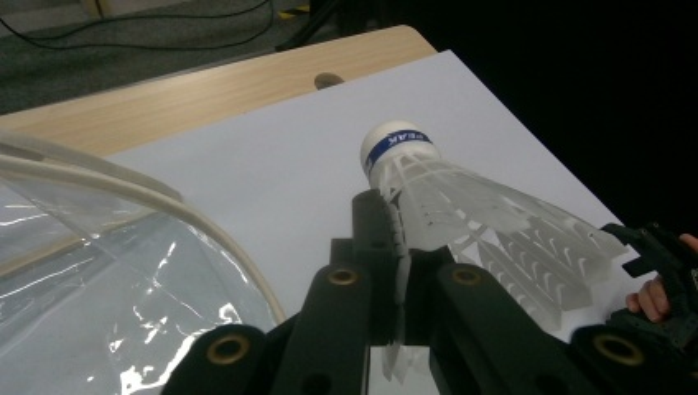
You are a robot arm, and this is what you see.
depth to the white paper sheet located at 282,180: 40.8 cm.
